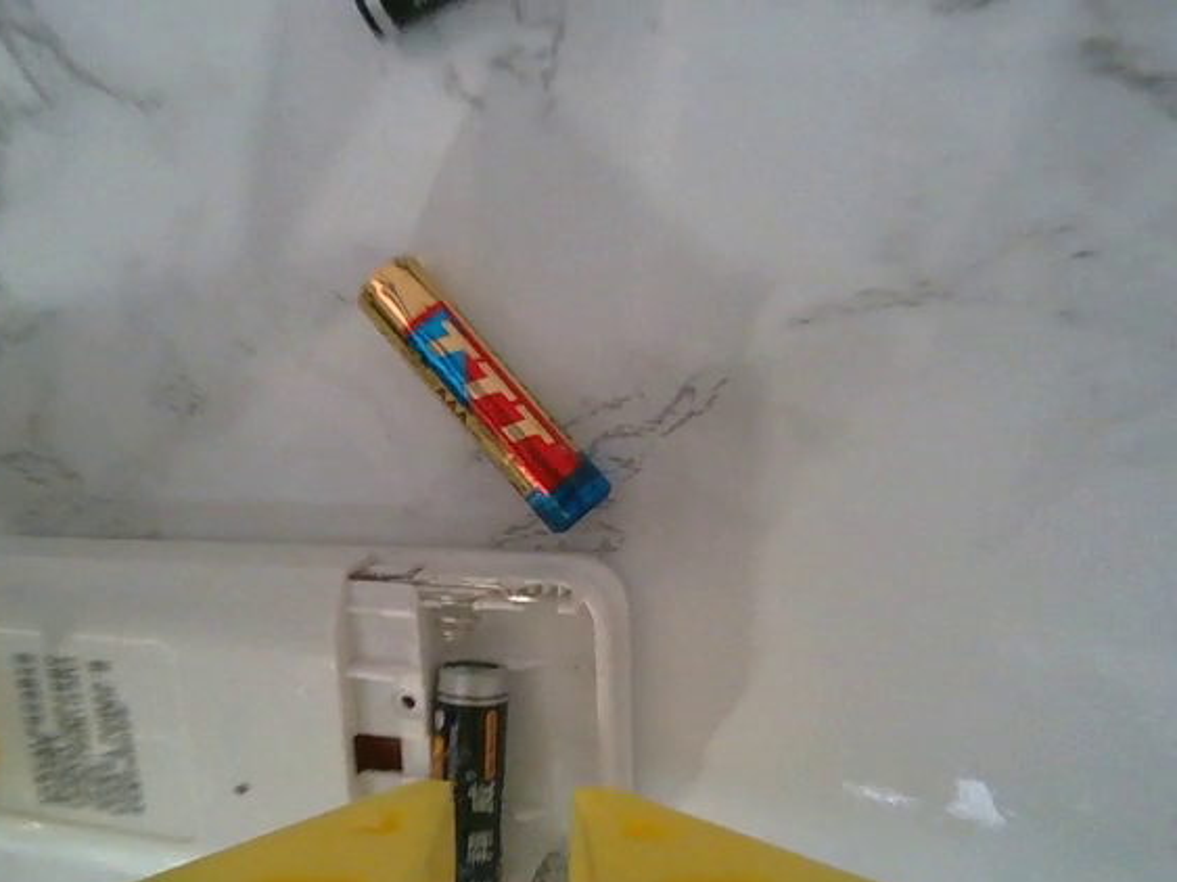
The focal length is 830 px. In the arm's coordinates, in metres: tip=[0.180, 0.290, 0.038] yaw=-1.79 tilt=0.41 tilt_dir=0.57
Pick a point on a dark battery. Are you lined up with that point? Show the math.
Dark battery: pixel (473, 688)
Going straight down, the gripper lands at: (555, 754)
Error right in the image ≈ -0.010 m
Error up in the image ≈ 0.010 m
Image right, in the arm's axes = (cos(yaw), sin(yaw)) = (cos(-1.79), sin(-1.79)) = (-0.217, -0.976)
Image up, in the arm's axes = (-sin(yaw), cos(yaw)) = (0.976, -0.217)
Move = error right × image right + error up × image up = -0.010 × (-0.217, -0.976) + 0.010 × (0.976, -0.217) = (0.012, 0.008) m
New position = tip + move = (0.180, 0.290) + (0.012, 0.008) = (0.192, 0.298) m
Length of the move = √(0.012² + 0.008²) = 0.014 m
Lined up (within 0.02 m)? 0.014 < 0.02, so yes
